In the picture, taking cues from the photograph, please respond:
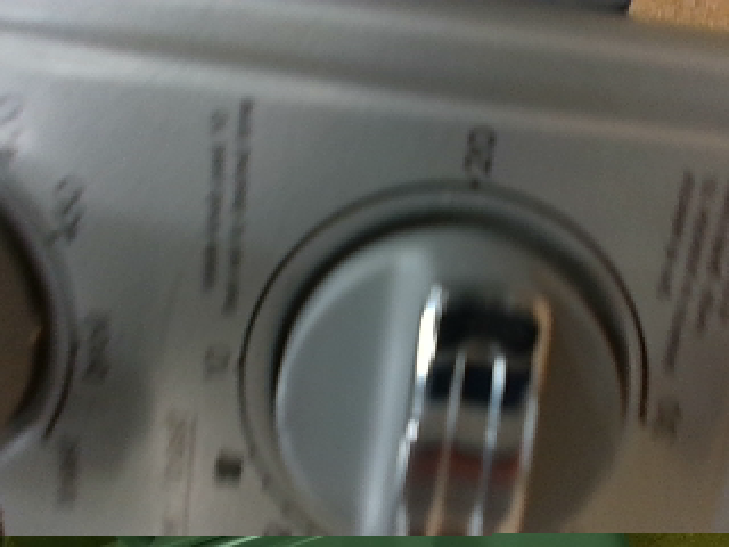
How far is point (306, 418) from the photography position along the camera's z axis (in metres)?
0.070

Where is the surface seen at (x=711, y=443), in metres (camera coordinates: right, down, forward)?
(0.036, 0.019, 0.076)

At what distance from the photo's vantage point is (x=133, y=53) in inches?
2.66

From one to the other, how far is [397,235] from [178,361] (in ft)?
0.089

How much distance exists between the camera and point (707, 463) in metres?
0.077

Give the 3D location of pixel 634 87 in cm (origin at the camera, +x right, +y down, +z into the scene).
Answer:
(2.5, -1.8, 6.8)

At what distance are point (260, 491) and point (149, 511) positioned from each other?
0.013 meters

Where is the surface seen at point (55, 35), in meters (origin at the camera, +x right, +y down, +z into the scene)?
(-0.031, -0.023, 0.068)

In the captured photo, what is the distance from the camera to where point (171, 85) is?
0.223ft

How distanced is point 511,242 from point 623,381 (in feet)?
0.062

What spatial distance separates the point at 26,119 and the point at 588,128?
0.182ft

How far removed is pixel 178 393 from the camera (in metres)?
0.076

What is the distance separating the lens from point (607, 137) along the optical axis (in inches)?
2.70

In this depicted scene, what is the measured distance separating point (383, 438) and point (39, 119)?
0.046m

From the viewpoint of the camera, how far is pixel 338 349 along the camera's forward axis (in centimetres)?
6.9

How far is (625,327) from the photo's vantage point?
73 millimetres

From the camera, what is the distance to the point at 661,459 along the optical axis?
7.7 centimetres

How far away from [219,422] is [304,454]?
11 mm
